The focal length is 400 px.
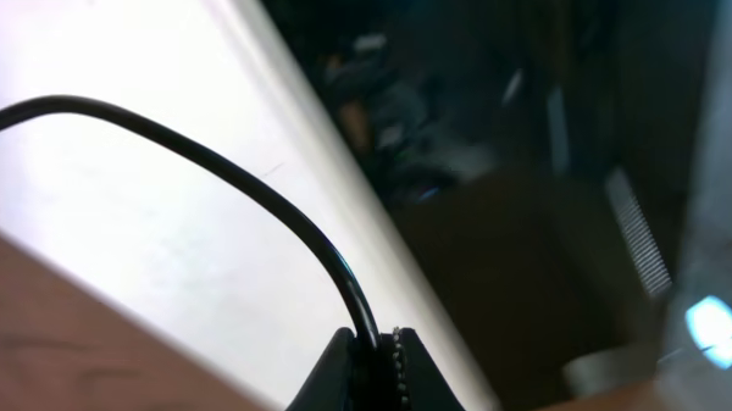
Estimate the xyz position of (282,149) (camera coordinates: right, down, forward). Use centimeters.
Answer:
(-8.6, -5.8, 41.4)

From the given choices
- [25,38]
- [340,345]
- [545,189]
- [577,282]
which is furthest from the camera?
[577,282]

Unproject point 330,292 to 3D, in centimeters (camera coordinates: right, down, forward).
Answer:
(-5.1, 12.5, 57.0)

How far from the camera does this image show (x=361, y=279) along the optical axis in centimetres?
55.8

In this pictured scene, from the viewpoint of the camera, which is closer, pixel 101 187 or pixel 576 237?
pixel 101 187

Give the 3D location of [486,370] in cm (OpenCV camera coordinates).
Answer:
(27.3, 37.4, 88.3)

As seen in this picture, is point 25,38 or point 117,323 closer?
point 25,38

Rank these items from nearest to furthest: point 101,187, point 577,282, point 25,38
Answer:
1. point 25,38
2. point 101,187
3. point 577,282

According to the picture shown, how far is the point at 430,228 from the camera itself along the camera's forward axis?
60.4 cm

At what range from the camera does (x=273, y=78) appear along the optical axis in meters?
0.368

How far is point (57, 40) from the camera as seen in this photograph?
1.084 feet

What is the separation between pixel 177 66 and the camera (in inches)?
13.85

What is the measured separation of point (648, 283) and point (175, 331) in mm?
879

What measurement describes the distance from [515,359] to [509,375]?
6.3 centimetres

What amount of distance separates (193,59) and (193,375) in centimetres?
50.2

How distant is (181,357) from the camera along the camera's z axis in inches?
24.40

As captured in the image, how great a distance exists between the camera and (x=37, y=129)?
0.377 metres

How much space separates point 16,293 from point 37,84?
9.48 inches

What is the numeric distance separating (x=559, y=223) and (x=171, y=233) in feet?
1.856

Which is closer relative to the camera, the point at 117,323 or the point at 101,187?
the point at 101,187

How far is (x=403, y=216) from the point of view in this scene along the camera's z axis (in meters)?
0.586

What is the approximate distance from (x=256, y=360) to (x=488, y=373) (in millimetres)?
530

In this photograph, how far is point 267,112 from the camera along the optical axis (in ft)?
1.268
